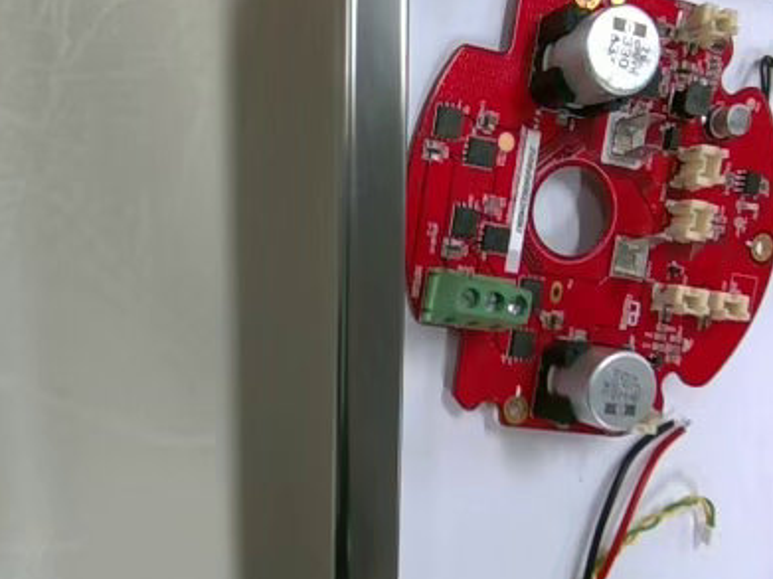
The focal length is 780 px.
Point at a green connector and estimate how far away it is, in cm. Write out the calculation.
Pixel: (443, 297)
Edges: (423, 295), (531, 309)
Size in the image = √((531 − 423)² + (309 − 295)²) = 109 px
Physical size ≈ 1.9 cm
Distance from the camera = focal length × physical size ÷ size in the image = 780 × 1.9 ÷ 109 = 13.6 cm
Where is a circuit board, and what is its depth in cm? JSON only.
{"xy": [687, 240], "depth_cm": 15.5}
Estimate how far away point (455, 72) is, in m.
0.138
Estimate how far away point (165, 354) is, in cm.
13.6
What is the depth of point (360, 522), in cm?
12.5
